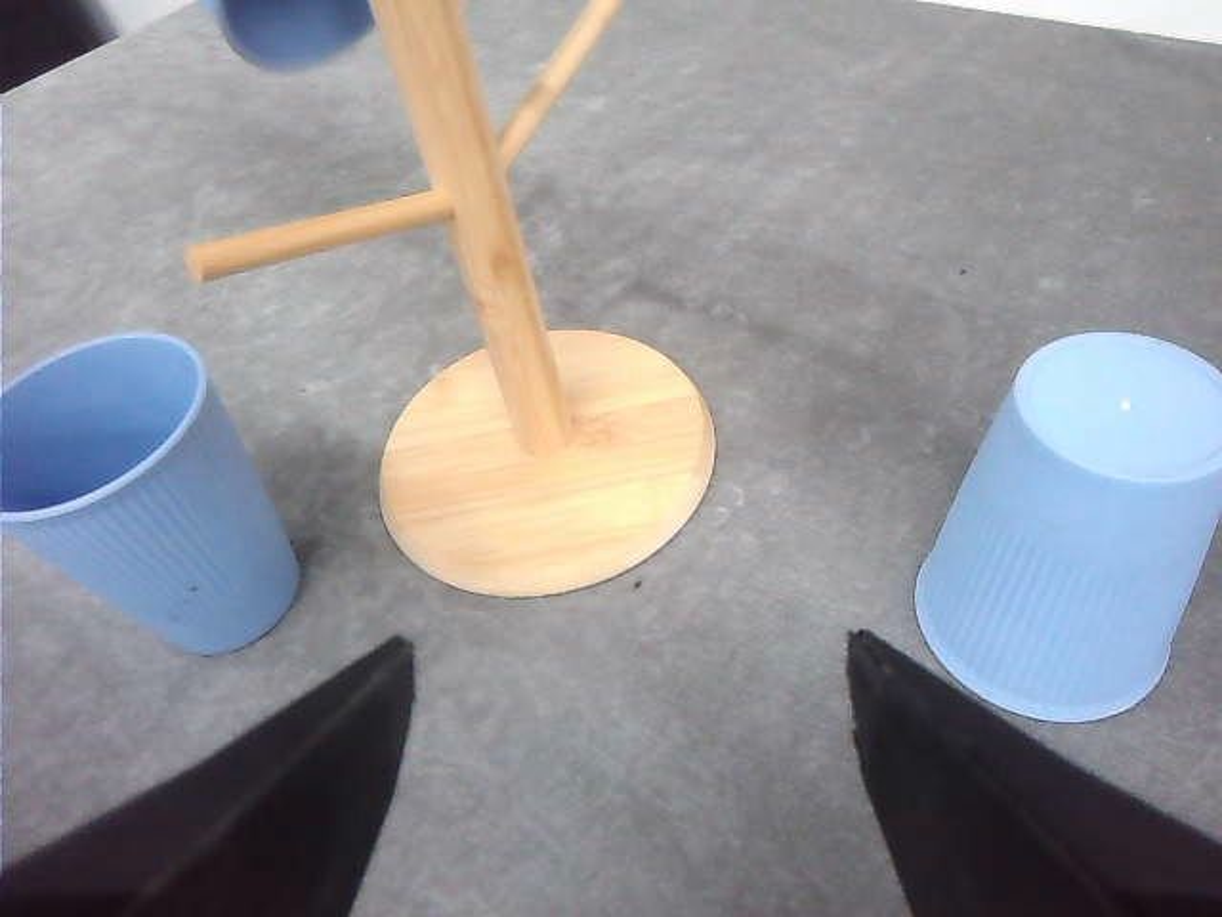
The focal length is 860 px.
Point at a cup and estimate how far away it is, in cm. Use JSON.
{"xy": [128, 478], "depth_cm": 26.4}
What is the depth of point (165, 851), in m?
0.073
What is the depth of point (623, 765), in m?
0.294
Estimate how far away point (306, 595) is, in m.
0.358
